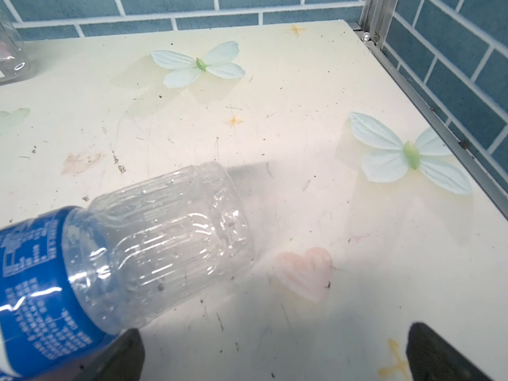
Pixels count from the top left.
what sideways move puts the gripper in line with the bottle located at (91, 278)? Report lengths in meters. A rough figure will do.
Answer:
Left by 0.07 m.
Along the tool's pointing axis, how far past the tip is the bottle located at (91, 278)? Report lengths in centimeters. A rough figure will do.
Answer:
2 cm.
